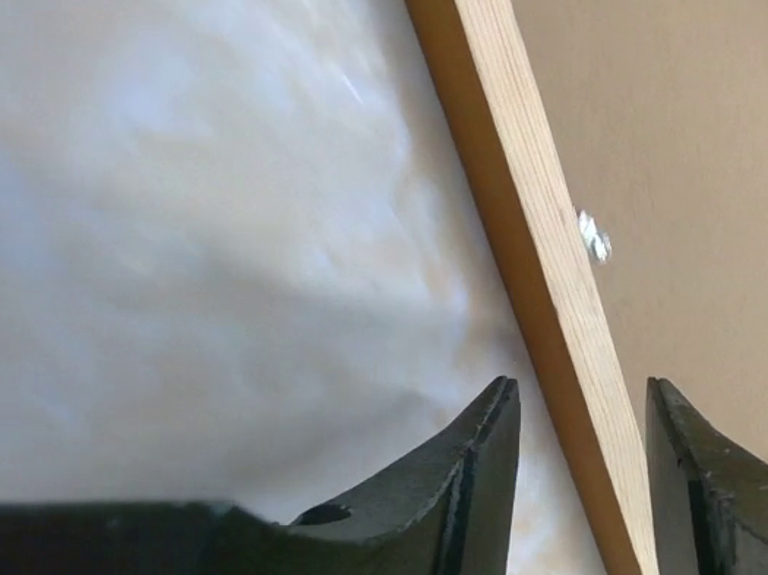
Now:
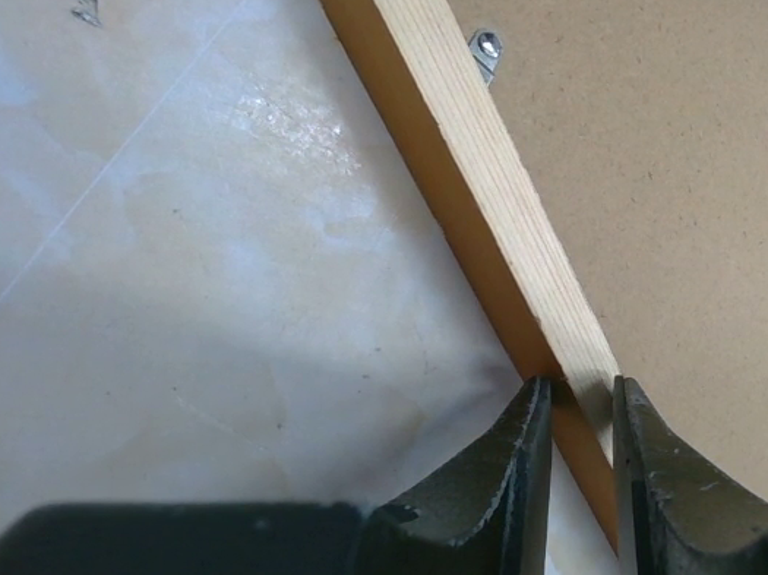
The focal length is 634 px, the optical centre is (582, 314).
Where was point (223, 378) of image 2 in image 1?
out of view
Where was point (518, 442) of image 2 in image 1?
on the gripper
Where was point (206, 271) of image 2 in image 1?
out of view
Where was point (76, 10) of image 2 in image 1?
out of view
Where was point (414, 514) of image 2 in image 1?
on the gripper
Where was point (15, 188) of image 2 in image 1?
out of view
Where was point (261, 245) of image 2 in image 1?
out of view
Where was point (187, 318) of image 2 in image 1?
out of view
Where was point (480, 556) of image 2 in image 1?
on the gripper
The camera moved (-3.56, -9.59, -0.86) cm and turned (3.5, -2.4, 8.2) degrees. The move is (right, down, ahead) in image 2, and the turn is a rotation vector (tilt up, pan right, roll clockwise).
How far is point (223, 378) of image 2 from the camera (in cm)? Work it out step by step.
Same point in image 1: out of view, so can't triangulate
Depth by eye ≈ 11.6 cm
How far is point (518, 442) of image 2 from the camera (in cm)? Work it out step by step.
Same point in image 1: it moves with the camera, so can't triangulate
Depth by eye ≈ 10.6 cm
